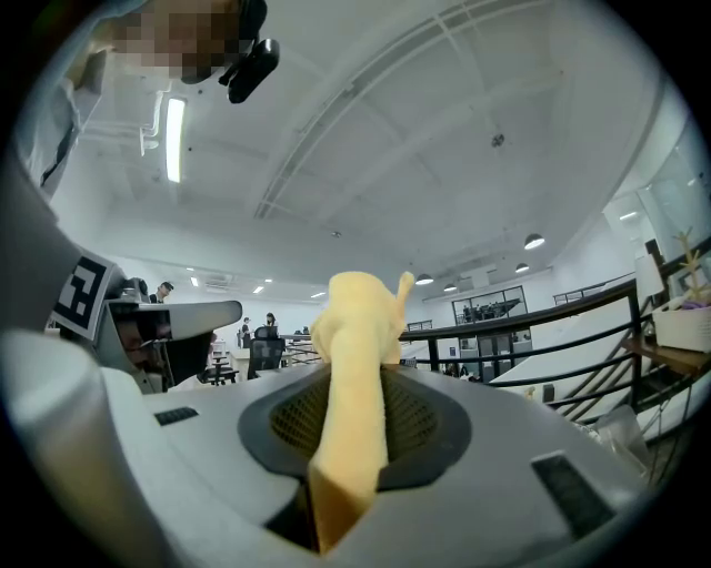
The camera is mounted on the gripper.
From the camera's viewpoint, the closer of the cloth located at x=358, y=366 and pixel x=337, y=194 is the cloth located at x=358, y=366.
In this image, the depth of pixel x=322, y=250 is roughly 4.1 meters.
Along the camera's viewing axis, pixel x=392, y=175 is 2.7 meters out.
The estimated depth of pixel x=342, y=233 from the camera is 4.4 meters.
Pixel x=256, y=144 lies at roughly 1.8 meters from the camera.
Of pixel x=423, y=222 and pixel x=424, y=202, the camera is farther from pixel x=423, y=222.
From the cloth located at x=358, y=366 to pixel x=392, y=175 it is 3.3 meters.
